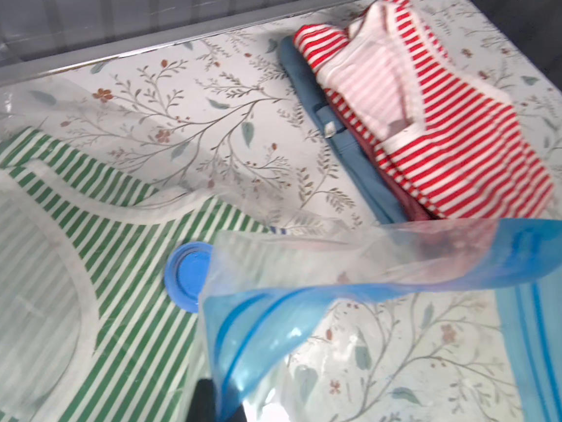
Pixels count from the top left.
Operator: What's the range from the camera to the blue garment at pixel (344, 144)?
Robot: 36.4 cm.
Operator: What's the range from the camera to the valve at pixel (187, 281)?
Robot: 25.1 cm.
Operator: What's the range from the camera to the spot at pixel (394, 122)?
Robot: 34.1 cm.
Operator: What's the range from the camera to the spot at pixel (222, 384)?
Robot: 8.2 cm.
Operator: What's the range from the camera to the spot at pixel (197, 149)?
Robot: 32.1 cm.
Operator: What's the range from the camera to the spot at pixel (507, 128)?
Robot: 41.4 cm.
